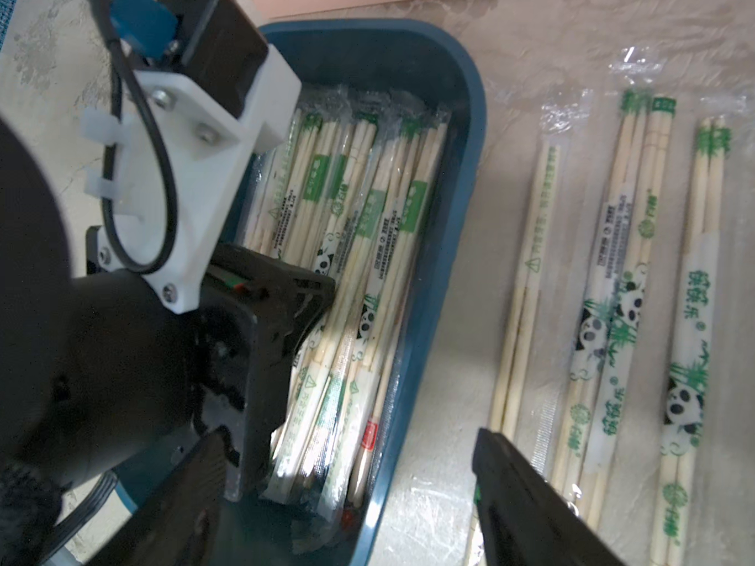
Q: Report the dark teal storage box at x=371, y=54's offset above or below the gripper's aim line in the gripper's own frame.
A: Up by 8.6 centimeters
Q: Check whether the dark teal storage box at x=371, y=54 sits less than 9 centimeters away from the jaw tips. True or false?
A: False
